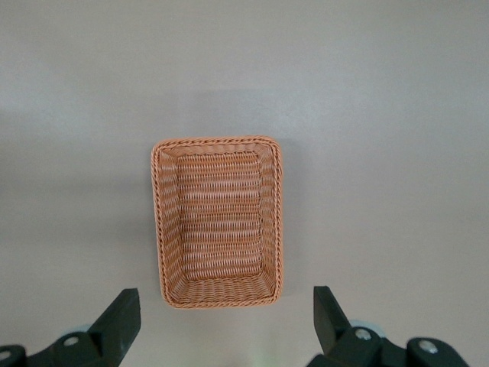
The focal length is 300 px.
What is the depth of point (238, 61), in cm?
58.2
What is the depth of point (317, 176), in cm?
61.8
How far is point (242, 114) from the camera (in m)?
0.60
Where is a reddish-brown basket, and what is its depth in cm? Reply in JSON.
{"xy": [218, 185], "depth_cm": 61.6}
